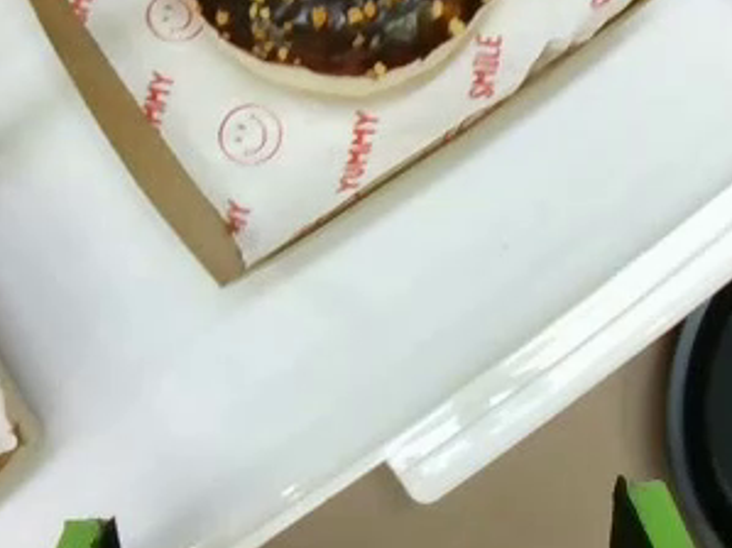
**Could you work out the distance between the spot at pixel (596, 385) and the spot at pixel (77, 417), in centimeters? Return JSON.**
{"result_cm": 14.9}

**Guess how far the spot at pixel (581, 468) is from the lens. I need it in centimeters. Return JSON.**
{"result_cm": 23.8}

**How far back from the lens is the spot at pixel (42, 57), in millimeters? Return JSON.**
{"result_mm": 262}

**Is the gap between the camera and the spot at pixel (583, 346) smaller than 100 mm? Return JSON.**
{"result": false}

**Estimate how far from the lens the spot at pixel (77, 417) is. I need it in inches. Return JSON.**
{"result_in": 9.8}

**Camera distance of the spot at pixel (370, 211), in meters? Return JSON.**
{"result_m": 0.246}

